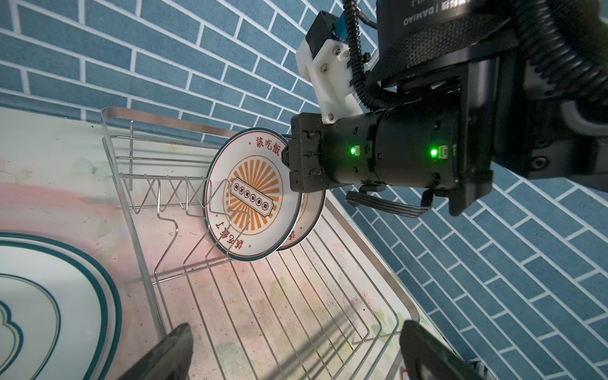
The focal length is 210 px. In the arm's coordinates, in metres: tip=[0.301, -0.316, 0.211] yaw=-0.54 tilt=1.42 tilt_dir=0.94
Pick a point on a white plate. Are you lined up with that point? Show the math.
White plate: pixel (313, 199)
Where the gripper would land if lowered straight down: below the picture
Offset right in the picture ≈ 0.069 m
Offset up in the picture ≈ 0.215 m
Picture right, in the arm's axes = (cos(yaw), sin(yaw)) = (cos(-0.54), sin(-0.54)) = (0.858, -0.514)
Picture up, in the arm's axes = (-sin(yaw), cos(yaw)) = (0.514, 0.858)
Move = offset right × picture right + offset up × picture up = 0.069 × (0.858, -0.514) + 0.215 × (0.514, 0.858) = (0.170, 0.149) m
Goal = tip + move = (0.301, -0.316) + (0.170, 0.149) = (0.471, -0.167) m
Distance to move = √(0.170² + 0.149²) = 0.226 m
Lined up (within 0.02 m)? 0.226 ≥ 0.02, so no
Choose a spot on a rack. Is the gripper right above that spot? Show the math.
Rack: pixel (294, 314)
Where the gripper would land if lowered straight down: below the picture
Offset right in the picture ≈ 0.122 m
Offset up in the picture ≈ 0.133 m
Picture right, in the arm's axes = (cos(yaw), sin(yaw)) = (cos(-0.54), sin(-0.54)) = (0.858, -0.514)
Picture up, in the arm's axes = (-sin(yaw), cos(yaw)) = (0.514, 0.858)
Move = offset right × picture right + offset up × picture up = 0.122 × (0.858, -0.514) + 0.133 × (0.514, 0.858) = (0.173, 0.051) m
Goal = tip + move = (0.301, -0.316) + (0.173, 0.051) = (0.474, -0.265) m
Distance to move = √(0.173² + 0.051²) = 0.180 m
Lined up (within 0.02 m)? 0.180 ≥ 0.02, so no
